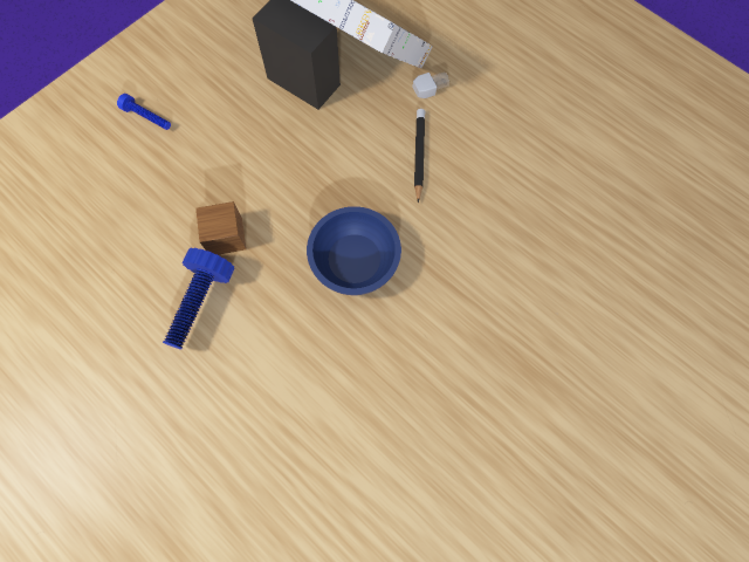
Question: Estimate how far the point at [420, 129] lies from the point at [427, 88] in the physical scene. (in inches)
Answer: 1.6 inches

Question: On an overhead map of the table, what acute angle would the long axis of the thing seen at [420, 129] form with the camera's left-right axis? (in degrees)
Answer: 87 degrees

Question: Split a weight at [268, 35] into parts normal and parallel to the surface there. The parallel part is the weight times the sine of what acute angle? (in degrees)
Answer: 89 degrees

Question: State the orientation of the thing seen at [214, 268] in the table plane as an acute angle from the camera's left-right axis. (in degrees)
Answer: 72 degrees

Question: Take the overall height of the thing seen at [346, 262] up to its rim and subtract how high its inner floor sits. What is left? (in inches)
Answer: 0.8 inches

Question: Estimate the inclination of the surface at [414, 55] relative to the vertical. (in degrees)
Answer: 0 degrees

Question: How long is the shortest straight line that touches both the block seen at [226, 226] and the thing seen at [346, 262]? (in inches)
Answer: 2.1 inches

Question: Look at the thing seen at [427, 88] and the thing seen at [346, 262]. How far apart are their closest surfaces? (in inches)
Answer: 5.3 inches

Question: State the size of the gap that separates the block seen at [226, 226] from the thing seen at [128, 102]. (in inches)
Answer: 3.9 inches

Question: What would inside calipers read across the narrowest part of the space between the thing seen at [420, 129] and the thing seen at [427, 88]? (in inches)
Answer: 0.6 inches

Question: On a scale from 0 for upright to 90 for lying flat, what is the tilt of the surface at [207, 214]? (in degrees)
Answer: 90 degrees

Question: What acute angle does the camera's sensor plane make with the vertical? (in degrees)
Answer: 71 degrees

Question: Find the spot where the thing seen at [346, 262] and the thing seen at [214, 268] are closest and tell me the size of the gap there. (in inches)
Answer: 2.3 inches

